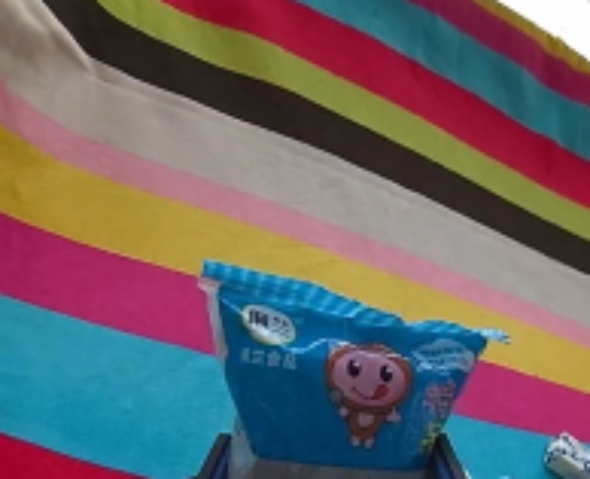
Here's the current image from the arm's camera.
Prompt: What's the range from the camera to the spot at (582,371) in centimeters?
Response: 27.1 centimetres

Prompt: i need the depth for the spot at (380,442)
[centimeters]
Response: 8.9 centimetres

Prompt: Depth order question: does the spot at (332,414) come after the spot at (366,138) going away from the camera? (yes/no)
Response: No

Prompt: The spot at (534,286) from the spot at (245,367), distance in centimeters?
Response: 30.4 centimetres

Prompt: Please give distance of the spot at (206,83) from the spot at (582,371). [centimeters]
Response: 35.0 centimetres

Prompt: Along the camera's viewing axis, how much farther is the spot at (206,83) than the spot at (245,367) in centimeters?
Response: 23.3 centimetres

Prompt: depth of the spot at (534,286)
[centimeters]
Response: 32.0 centimetres

